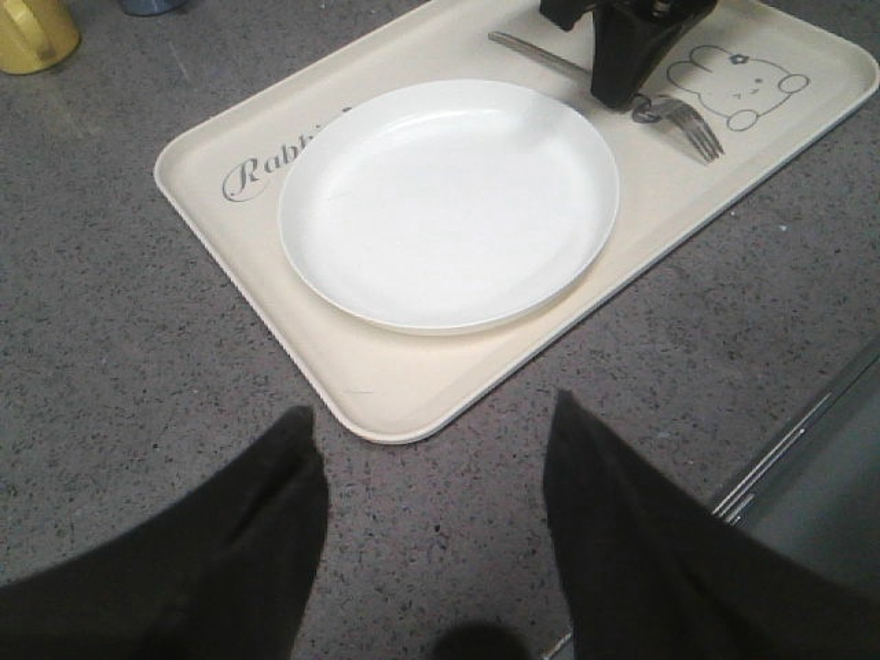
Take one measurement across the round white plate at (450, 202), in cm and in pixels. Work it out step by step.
Physical size ~ 18.0 cm
Edge pixels: (279, 206), (616, 206)
Apparent size = 616 - 279 = 337 px
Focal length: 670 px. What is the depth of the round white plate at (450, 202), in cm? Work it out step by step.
Depth = focal length * physical size / apparent size = 670 * 18.0 / 337 = 35.8 cm
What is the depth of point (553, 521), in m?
0.120
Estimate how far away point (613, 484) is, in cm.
9.2
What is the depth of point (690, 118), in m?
0.391
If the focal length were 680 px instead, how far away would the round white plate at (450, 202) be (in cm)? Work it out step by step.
Depth = focal length * physical size / apparent size = 680 * 18.0 / 337 = 36.3 cm
